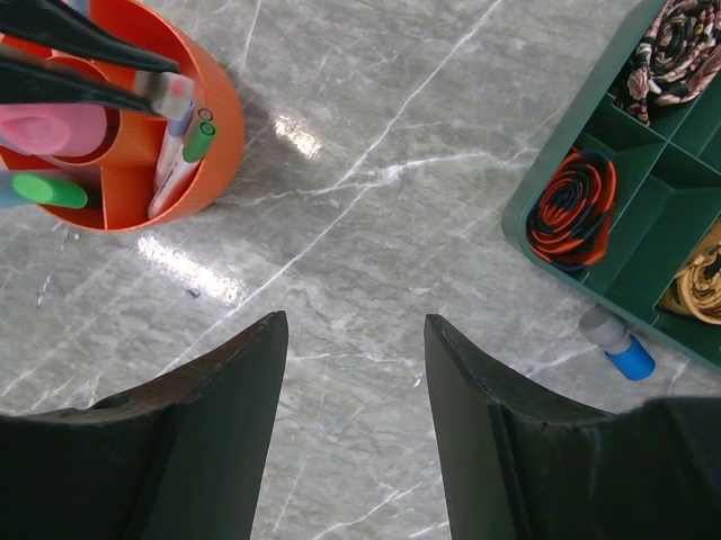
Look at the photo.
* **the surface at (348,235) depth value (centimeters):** 38
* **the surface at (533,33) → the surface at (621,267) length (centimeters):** 21
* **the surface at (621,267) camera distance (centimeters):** 38
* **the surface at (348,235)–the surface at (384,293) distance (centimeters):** 6
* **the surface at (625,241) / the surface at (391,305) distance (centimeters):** 21
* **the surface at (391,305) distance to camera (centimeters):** 39
